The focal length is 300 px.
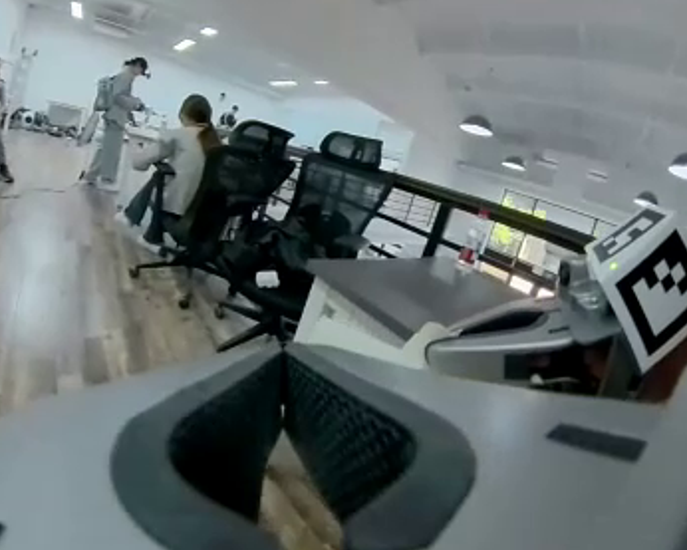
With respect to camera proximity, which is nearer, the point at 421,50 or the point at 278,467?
the point at 278,467

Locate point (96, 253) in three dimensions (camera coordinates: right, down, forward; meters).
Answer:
(-1.603, -0.059, 1.571)

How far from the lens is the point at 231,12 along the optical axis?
2.374m

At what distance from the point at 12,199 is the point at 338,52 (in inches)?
174.85

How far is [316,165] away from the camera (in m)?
1.538

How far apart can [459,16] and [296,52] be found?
263.6 cm

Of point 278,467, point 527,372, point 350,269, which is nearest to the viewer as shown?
point 527,372

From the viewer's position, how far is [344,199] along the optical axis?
1.493 metres

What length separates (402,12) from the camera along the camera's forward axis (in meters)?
3.707

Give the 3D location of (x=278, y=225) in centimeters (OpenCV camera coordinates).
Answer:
(-29.4, -22.3, 134.9)

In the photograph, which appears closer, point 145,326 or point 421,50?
point 145,326

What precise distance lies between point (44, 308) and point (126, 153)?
2.237m

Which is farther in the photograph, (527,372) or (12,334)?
(12,334)

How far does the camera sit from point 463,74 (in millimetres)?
4964

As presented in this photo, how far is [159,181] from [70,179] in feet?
8.128

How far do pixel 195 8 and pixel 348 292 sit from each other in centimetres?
353.5

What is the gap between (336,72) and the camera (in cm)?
379.1

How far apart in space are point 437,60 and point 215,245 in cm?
561.9

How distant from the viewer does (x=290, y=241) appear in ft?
4.243

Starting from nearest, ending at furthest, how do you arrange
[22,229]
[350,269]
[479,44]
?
[350,269] → [22,229] → [479,44]

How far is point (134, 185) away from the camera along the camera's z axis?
2445 mm

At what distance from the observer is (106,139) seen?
7.781ft

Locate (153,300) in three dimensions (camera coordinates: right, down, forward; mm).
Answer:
(-1017, 188, 1463)
